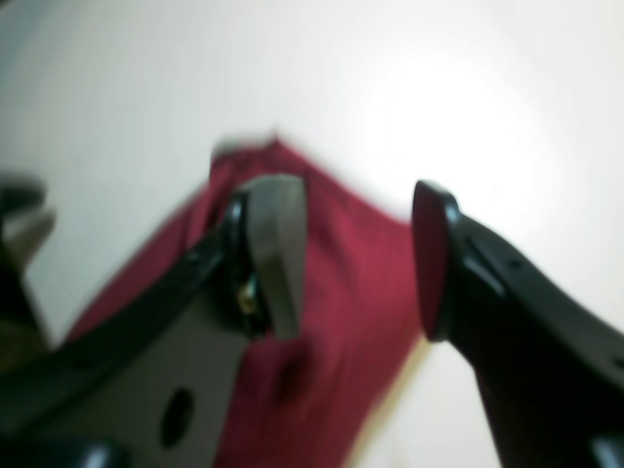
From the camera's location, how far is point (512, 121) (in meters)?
0.22

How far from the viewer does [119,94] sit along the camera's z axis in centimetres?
30.0

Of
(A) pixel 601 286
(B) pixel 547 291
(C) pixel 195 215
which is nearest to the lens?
(B) pixel 547 291

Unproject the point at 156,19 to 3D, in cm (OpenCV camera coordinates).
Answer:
(-11.8, -16.5, 31.2)

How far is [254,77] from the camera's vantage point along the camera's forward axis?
27.5cm

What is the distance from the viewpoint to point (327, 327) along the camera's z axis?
214 millimetres

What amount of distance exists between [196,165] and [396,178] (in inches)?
5.20

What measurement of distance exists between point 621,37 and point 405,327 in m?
0.22

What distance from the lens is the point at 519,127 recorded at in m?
0.22

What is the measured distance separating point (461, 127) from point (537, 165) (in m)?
0.05

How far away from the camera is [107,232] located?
0.27 meters

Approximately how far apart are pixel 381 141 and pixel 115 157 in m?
0.18

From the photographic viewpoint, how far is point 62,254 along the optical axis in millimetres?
273

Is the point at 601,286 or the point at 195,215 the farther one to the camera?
the point at 195,215

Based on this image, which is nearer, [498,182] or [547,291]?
[547,291]

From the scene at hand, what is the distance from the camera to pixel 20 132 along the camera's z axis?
31.2cm

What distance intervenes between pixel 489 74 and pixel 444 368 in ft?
0.59

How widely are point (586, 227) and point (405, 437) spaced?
14.7 centimetres

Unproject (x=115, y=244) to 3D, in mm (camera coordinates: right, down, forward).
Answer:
(-124, 7, 265)

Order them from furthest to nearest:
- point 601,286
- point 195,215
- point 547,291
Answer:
point 195,215
point 601,286
point 547,291

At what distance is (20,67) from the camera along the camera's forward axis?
333mm

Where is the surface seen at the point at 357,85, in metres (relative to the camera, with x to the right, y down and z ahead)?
(0.031, -0.098, 0.254)

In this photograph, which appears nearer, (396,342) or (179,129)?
(396,342)
